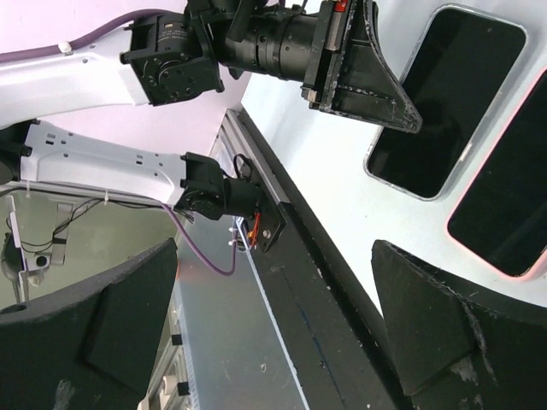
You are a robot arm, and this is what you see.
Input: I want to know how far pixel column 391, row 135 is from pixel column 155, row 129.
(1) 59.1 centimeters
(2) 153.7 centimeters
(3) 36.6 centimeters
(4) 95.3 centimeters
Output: 1
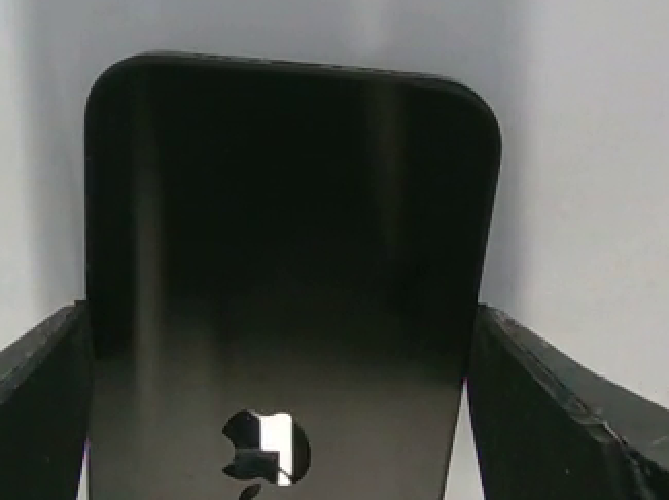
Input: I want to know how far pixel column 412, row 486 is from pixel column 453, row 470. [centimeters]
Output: 1.2 centimeters.
